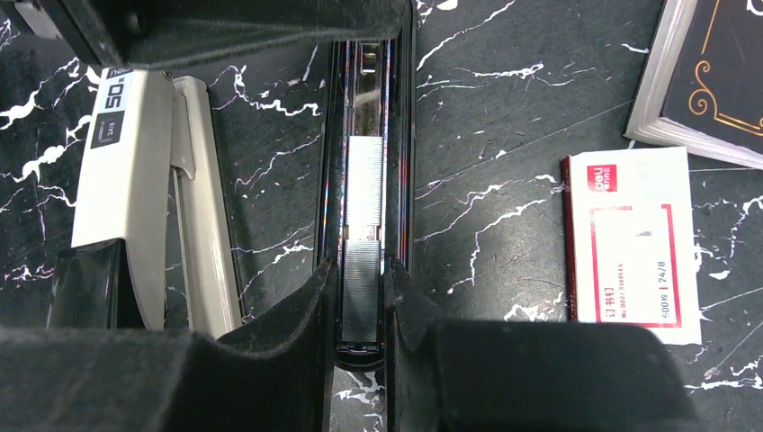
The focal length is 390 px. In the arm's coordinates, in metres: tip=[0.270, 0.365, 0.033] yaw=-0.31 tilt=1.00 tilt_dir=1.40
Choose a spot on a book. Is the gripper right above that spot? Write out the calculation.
Book: at (697, 105)
Spot straight below the gripper: (361, 266)
Offset right in the image ≈ 0.115 m
Offset up in the image ≈ 0.051 m
Image right, in the arm's axes = (cos(yaw), sin(yaw)) = (cos(-0.31), sin(-0.31)) = (0.952, -0.305)
Image up, in the arm's axes = (-sin(yaw), cos(yaw)) = (0.305, 0.952)
Move = offset right × image right + offset up × image up = 0.115 × (0.952, -0.305) + 0.051 × (0.305, 0.952) = (0.125, 0.013) m
Target = tip + move = (0.270, 0.365) + (0.125, 0.013) = (0.395, 0.378) m
Distance to move = √(0.125² + 0.013²) = 0.126 m
Lined up (within 0.02 m)? 0.126 ≥ 0.02, so no
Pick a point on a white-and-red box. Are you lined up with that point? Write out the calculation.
White-and-red box: at (629, 229)
Spot straight below the gripper: (361, 266)
Offset right in the image ≈ 0.096 m
Offset up in the image ≈ 0.012 m
Image right, in the arm's axes = (cos(yaw), sin(yaw)) = (cos(-0.31), sin(-0.31)) = (0.952, -0.305)
Image up, in the arm's axes = (-sin(yaw), cos(yaw)) = (0.305, 0.952)
Move = offset right × image right + offset up × image up = 0.096 × (0.952, -0.305) + 0.012 × (0.305, 0.952) = (0.095, -0.018) m
Target = tip + move = (0.270, 0.365) + (0.095, -0.018) = (0.365, 0.347) m
Distance to move = √(0.095² + (-0.018)²) = 0.097 m
Lined up (within 0.02 m)? 0.097 ≥ 0.02, so no
